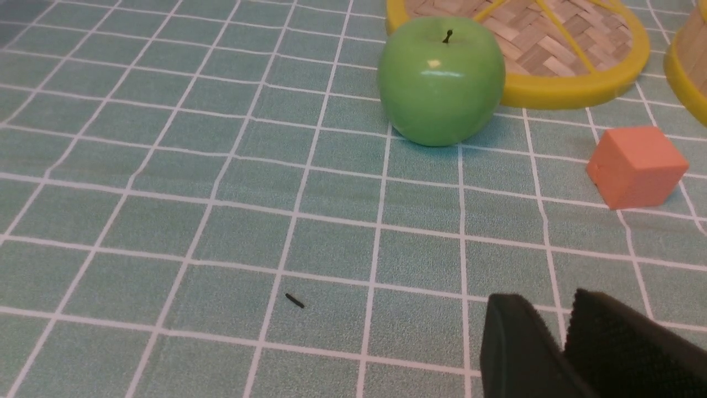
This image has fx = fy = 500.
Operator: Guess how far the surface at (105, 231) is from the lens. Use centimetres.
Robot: 26.0
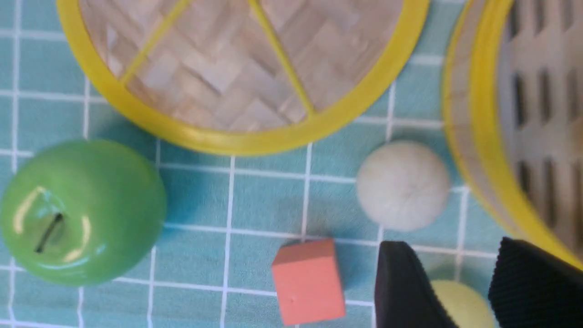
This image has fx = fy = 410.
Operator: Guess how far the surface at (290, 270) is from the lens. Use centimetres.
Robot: 22.6
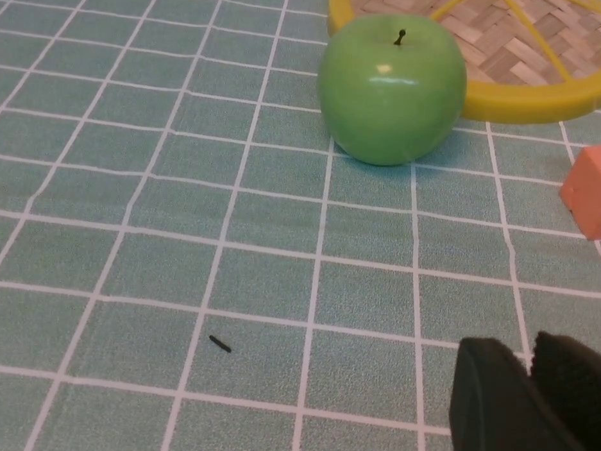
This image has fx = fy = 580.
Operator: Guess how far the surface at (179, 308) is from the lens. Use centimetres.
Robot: 25.1
